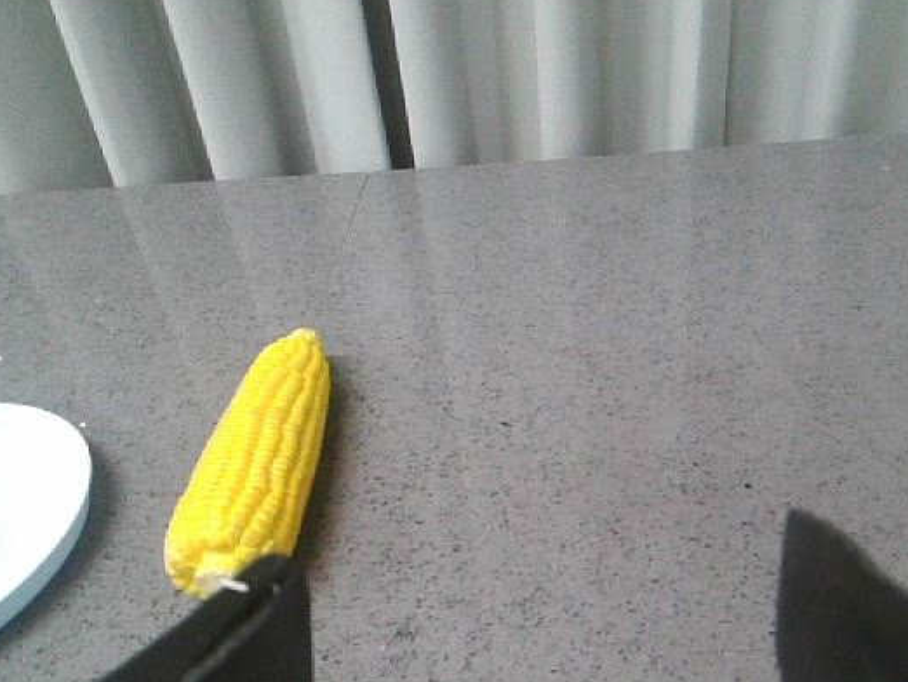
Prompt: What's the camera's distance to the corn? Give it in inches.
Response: Roughly 13.5 inches from the viewpoint.

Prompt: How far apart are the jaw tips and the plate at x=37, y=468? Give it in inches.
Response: That's about 15.7 inches.

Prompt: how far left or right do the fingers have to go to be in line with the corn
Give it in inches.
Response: That's 4.7 inches left.

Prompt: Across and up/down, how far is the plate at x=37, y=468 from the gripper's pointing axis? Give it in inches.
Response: Shift 9.8 inches left and 4.8 inches down.

